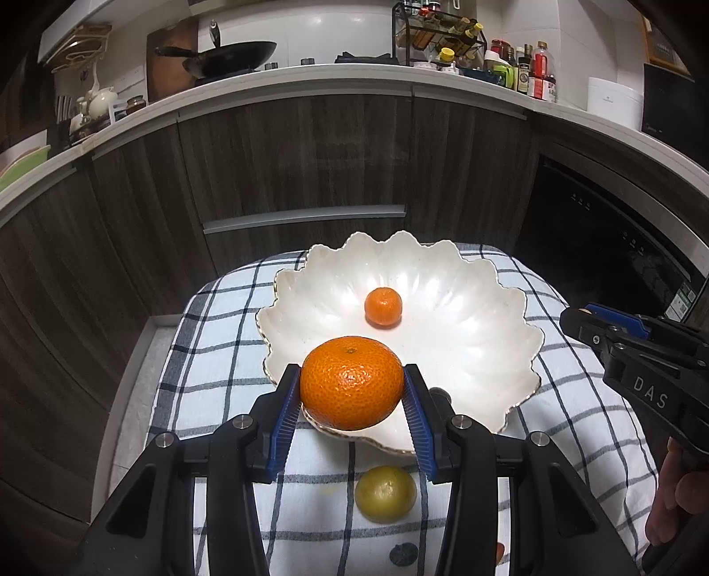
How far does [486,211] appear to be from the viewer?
2.429ft

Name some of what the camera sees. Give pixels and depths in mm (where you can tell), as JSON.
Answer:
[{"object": "blue-checked cloth", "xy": [576, 426]}, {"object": "yellow-green fruit", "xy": [384, 494], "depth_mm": 155}, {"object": "large orange mandarin", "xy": [352, 383], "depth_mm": 97}, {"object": "white scalloped bowl", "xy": [465, 341], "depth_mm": 299}]

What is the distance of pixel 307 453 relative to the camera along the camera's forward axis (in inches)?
8.44

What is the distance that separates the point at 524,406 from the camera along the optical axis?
234mm

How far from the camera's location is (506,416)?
0.574ft

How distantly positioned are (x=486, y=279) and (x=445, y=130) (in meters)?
0.50

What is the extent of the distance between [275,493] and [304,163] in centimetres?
66.8

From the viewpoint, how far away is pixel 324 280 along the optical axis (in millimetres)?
333

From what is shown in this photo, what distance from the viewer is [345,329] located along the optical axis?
0.32 meters

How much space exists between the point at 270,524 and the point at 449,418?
7.68 inches

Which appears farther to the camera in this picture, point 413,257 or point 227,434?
point 413,257

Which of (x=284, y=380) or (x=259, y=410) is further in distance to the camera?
(x=284, y=380)

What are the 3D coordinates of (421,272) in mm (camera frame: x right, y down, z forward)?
(96, -41, 357)

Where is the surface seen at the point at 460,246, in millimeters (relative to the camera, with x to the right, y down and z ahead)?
(194, -100, 449)

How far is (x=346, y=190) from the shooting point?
2.216 ft

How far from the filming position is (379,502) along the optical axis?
152 millimetres

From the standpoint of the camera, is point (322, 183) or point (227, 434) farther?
point (322, 183)

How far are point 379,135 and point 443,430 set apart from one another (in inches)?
26.75
